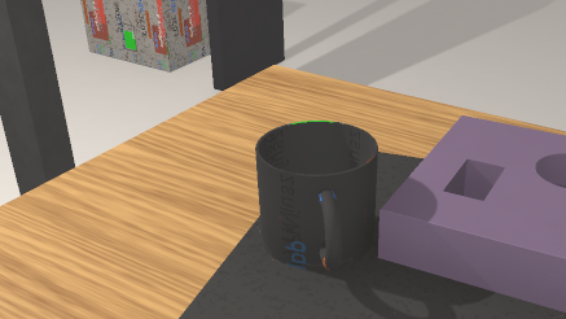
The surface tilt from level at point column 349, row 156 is 89 deg.
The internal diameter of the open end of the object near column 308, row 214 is 0.074 m.
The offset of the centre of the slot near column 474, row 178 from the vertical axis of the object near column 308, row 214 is 0.107 m.
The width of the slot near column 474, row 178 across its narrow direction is 0.028 m.
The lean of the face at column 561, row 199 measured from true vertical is 90 deg.
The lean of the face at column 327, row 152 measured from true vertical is 1 deg.
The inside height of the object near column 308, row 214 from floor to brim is 0.066 m.
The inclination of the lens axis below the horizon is 28 deg.
